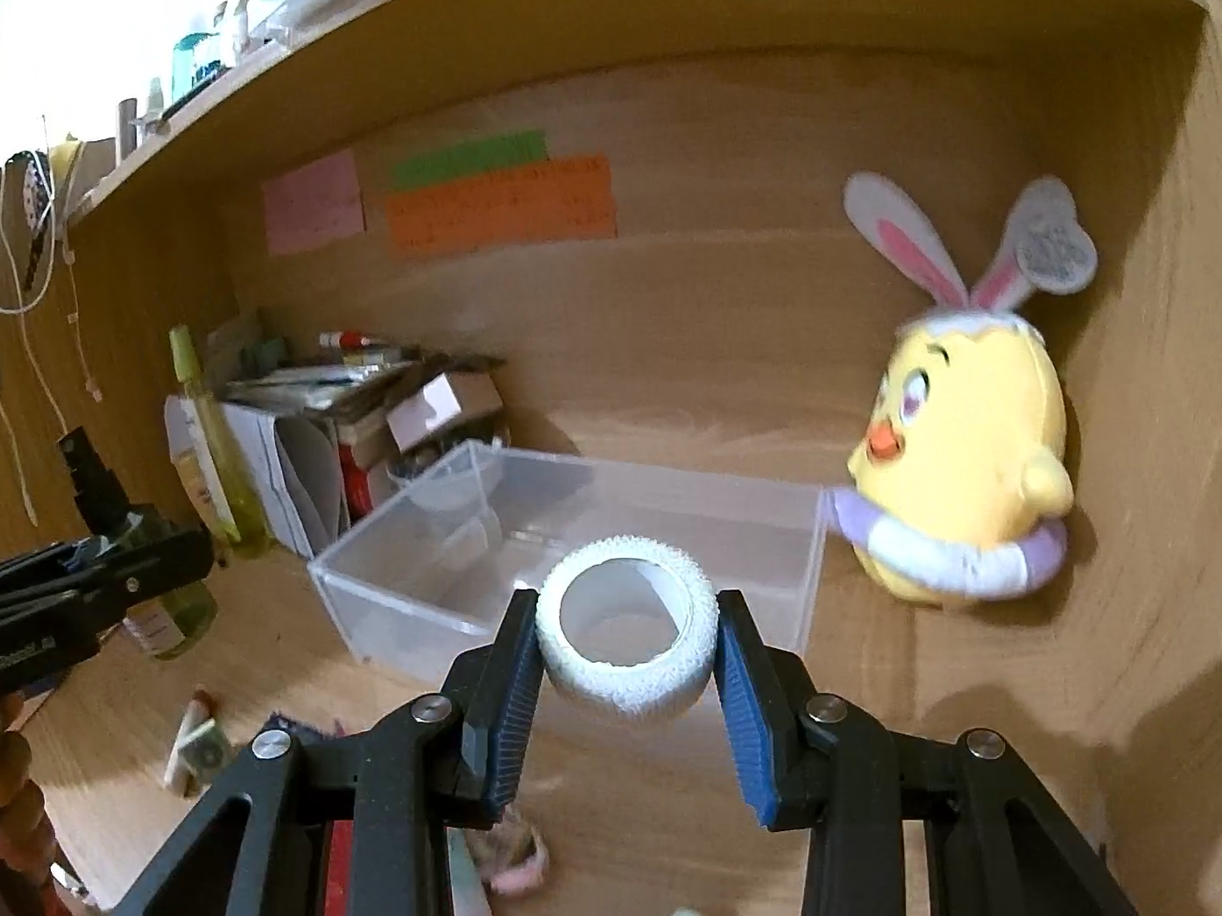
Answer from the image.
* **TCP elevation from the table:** 13.9 centimeters
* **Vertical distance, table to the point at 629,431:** 4.9 centimeters
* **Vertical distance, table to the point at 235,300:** 21.5 centimeters
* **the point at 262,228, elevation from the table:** 28.4 centimeters
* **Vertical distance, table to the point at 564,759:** 0.0 centimeters
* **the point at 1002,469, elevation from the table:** 11.3 centimeters
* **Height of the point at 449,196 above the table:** 25.9 centimeters
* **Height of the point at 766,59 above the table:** 33.6 centimeters
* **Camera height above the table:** 23.3 centimeters
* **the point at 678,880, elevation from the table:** 0.0 centimeters
